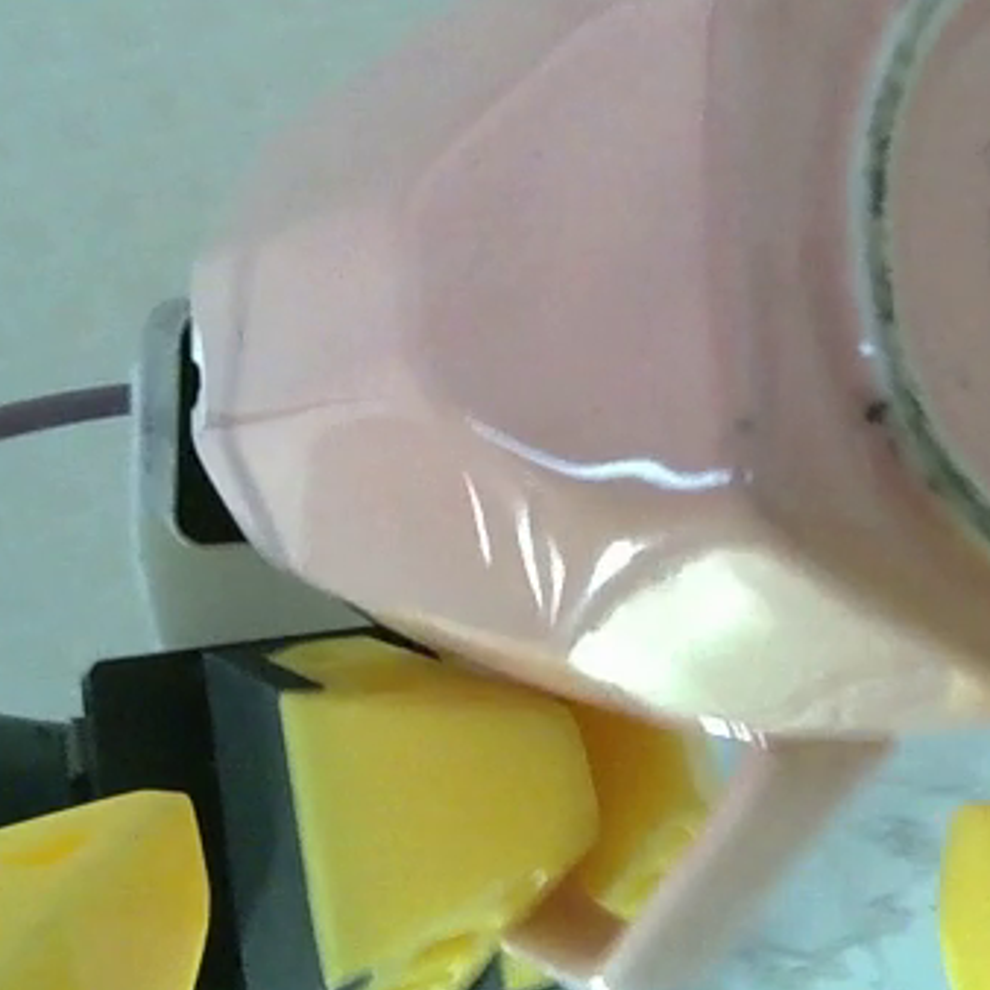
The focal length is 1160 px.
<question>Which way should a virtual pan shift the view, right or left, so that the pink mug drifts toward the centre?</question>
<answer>right</answer>
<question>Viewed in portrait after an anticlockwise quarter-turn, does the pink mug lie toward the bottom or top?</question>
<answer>top</answer>
